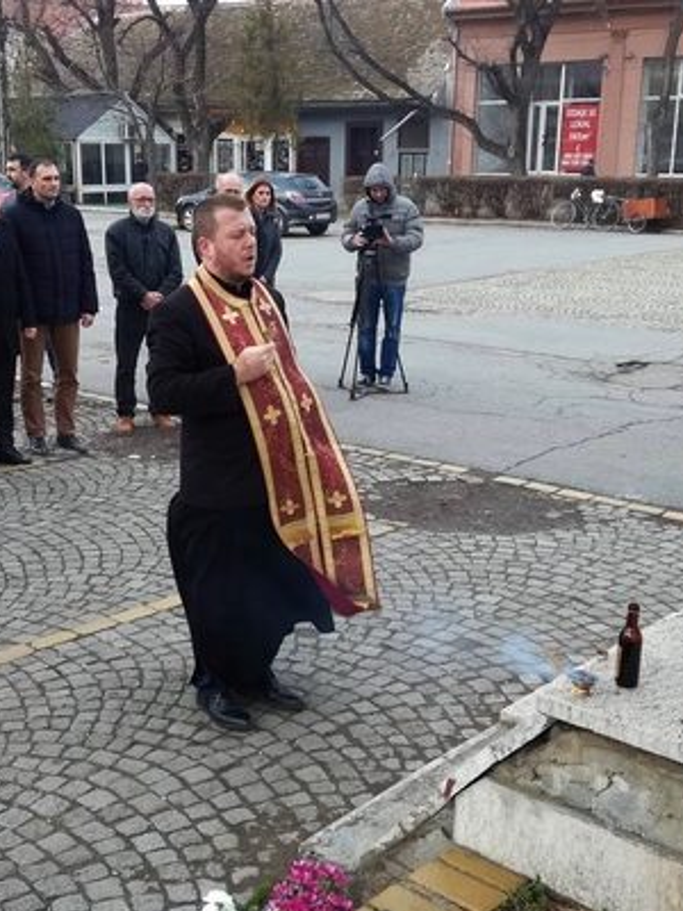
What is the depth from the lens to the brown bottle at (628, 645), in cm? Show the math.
Edge pixels: (634, 601), (626, 689)
Actual size across the view ≈ 23.8 cm
Size in pixels = √((634 - 626)² + (689 - 601)²) = 88 px
Focal length ≈ 1220 px
Depth = focal length × actual size / size in pixels = 1220 × 23.8 / 88 = 330.0 cm
